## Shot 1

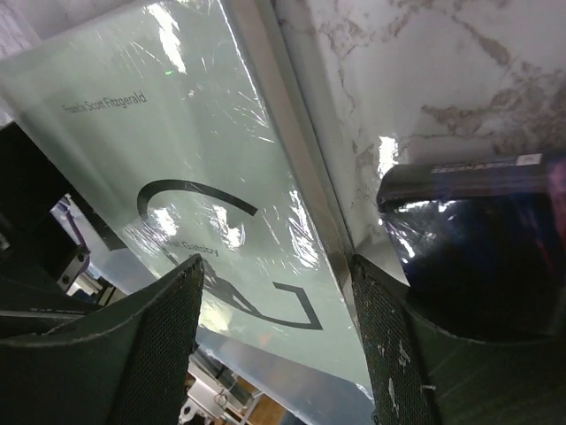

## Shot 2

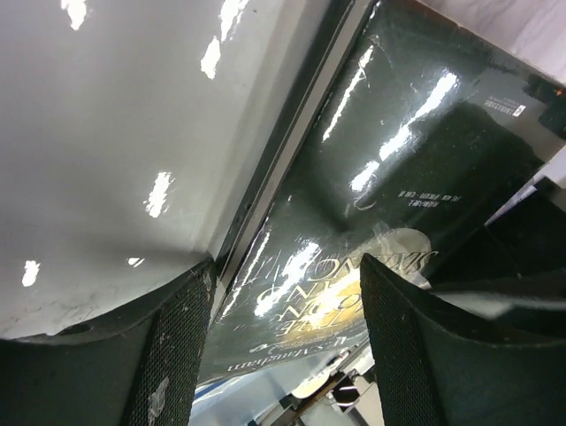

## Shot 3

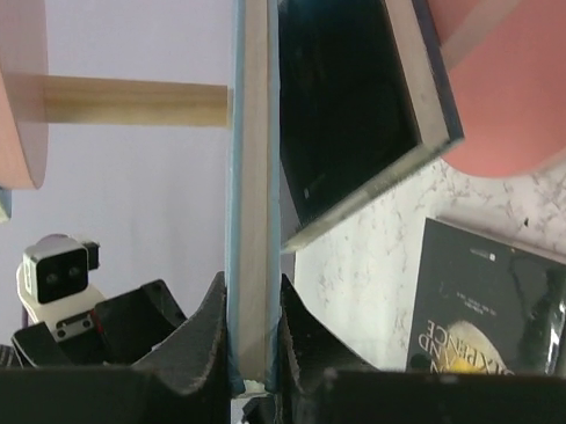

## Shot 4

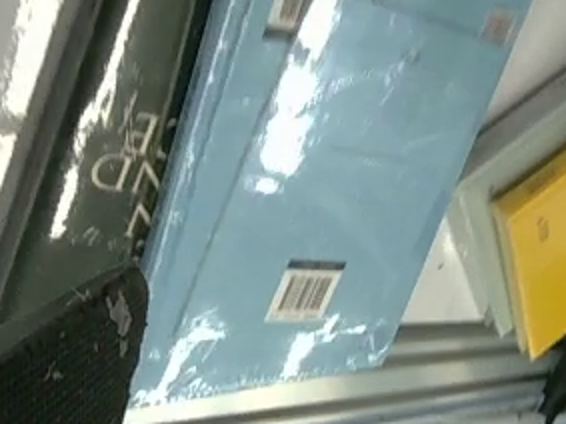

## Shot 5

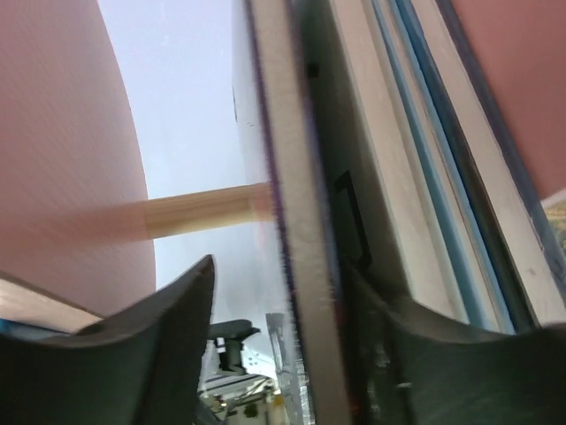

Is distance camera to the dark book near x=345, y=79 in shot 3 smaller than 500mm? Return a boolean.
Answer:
true
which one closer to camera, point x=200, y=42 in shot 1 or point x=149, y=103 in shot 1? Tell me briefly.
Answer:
Closer: point x=200, y=42 in shot 1
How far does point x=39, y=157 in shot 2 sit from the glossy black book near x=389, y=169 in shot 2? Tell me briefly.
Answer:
Roughly 108mm.
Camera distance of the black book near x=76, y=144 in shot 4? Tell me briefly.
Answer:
Estimated at 283mm.
